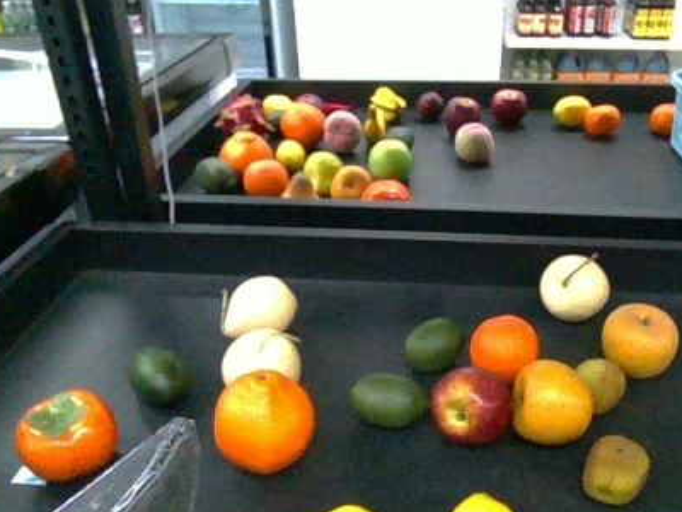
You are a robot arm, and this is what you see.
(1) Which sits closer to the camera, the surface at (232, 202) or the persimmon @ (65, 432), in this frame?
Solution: persimmon @ (65, 432)
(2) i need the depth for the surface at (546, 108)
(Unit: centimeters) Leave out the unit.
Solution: 169.4
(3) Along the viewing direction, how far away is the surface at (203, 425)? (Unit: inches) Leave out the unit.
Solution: 29.0
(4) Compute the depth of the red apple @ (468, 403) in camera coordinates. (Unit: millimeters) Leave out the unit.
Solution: 652
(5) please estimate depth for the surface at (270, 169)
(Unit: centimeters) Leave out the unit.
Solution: 125.3
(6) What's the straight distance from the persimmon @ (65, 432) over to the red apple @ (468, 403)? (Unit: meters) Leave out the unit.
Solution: 0.379
